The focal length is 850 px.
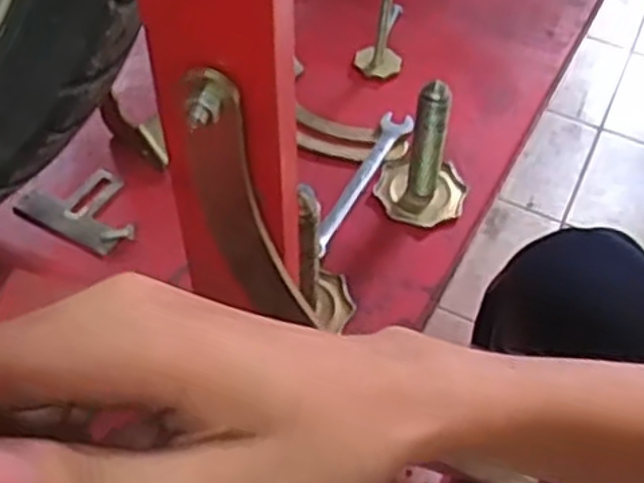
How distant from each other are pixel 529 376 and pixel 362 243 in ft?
0.803

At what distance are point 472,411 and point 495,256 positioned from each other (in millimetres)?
892

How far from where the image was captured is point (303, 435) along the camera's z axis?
206 mm

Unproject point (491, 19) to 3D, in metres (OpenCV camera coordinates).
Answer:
(0.133, -0.173, 0.648)

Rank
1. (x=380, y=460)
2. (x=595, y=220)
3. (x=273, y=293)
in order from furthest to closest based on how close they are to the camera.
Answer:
1. (x=595, y=220)
2. (x=273, y=293)
3. (x=380, y=460)

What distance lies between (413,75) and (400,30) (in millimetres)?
55

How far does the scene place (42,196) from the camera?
1.712ft

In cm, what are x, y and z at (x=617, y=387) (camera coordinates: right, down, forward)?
(10.4, 5.1, 29.9)

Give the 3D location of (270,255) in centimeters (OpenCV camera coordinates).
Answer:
(-1.8, 0.5, 30.0)

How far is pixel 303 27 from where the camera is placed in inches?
24.78

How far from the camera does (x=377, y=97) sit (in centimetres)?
58.5

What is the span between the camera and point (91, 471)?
183 millimetres

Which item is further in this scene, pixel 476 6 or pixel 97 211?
pixel 476 6

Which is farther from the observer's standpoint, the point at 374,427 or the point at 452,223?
the point at 452,223

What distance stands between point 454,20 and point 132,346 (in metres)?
0.510

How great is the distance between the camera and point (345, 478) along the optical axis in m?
0.213

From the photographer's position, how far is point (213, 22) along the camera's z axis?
0.229m

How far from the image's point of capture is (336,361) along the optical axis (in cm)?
23.5

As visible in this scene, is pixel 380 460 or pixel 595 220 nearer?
pixel 380 460

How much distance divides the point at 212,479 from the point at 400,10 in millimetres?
509

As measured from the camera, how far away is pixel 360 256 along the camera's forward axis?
507 mm

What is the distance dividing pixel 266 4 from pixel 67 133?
252 mm

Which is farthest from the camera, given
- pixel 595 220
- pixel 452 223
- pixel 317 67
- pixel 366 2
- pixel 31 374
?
pixel 595 220
